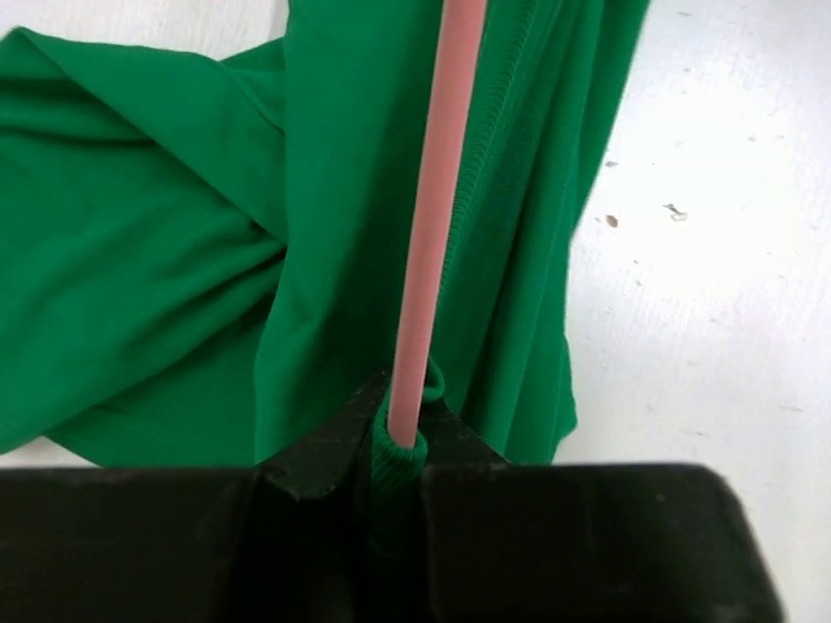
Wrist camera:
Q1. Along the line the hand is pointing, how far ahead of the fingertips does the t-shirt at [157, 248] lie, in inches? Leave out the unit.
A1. 3.1

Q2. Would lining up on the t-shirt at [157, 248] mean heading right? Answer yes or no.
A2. No.

